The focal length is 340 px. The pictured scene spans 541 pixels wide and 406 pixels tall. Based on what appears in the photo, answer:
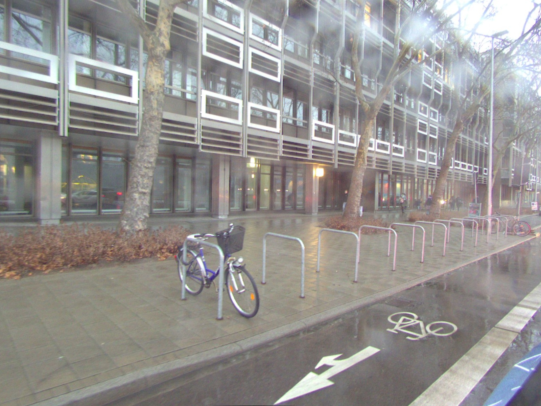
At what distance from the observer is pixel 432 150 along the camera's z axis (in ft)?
105

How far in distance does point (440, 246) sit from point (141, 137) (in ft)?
30.4

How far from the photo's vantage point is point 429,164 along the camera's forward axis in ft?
103

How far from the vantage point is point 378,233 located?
13581 millimetres

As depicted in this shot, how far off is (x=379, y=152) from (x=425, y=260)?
17699 mm

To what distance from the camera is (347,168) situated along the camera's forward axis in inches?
1037

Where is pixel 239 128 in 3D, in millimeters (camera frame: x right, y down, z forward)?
(-1401, -3295, 15274)

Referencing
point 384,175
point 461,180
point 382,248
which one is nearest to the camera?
point 382,248

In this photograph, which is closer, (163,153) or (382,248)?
(382,248)

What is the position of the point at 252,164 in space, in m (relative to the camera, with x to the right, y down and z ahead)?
(-1.19, -2.45, 21.98)

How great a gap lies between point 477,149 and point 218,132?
128ft

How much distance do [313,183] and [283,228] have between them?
8.97 meters

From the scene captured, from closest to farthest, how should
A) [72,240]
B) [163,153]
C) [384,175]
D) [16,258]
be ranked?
[16,258]
[72,240]
[163,153]
[384,175]

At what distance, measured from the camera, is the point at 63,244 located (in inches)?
274

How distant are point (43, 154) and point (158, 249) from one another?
7.01m

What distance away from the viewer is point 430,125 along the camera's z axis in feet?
103

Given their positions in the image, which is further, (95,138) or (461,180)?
(461,180)

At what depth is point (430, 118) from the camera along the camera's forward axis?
31.3 m

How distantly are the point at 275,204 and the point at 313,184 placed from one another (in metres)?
4.38

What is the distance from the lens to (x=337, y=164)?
914 inches

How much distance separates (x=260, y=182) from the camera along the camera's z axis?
21884 mm

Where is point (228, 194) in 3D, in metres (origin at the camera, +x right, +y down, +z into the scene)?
(-2.54, -0.53, 20.31)

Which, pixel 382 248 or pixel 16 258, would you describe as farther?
pixel 382 248
